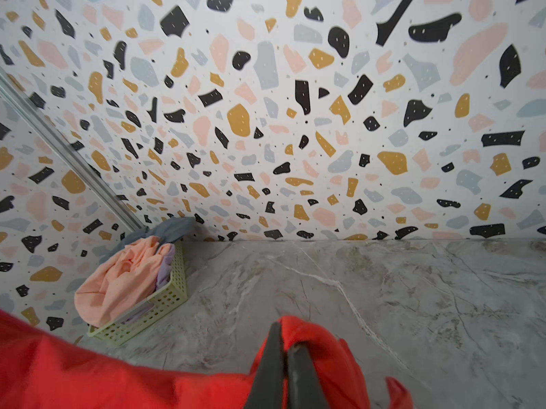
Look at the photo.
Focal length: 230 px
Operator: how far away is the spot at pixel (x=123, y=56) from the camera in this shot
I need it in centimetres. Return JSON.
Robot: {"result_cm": 48}
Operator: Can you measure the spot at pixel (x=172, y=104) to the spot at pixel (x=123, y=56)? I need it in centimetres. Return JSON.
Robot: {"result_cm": 12}
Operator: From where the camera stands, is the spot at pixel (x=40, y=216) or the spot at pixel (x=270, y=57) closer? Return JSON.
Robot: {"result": "spot at pixel (x=270, y=57)"}
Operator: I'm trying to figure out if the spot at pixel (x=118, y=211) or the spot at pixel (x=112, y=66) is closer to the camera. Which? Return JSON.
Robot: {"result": "spot at pixel (x=112, y=66)"}
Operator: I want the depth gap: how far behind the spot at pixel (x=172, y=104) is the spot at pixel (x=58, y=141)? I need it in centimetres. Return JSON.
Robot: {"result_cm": 18}
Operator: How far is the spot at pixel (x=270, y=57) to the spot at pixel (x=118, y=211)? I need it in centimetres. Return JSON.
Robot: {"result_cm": 72}
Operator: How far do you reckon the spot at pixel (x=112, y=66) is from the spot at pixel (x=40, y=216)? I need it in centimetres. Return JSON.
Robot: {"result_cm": 46}
